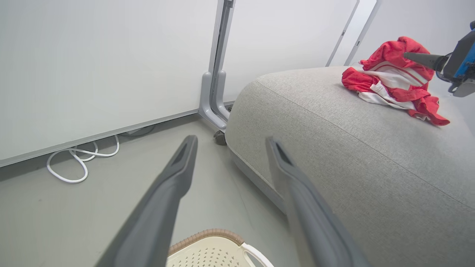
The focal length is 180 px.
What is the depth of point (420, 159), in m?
0.287
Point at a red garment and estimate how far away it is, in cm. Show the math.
Location: (390, 82)
Edge pixels: (393, 106), (415, 41)
Span in the image = √((415 - 393)² + (106 - 41)²) = 69 px
Real span ≈ 14.2 cm
Depth = focal length · real span / span in the image = 180 · 14.2 / 69 = 37.0 cm
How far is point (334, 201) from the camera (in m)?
0.348
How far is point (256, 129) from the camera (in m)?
0.458
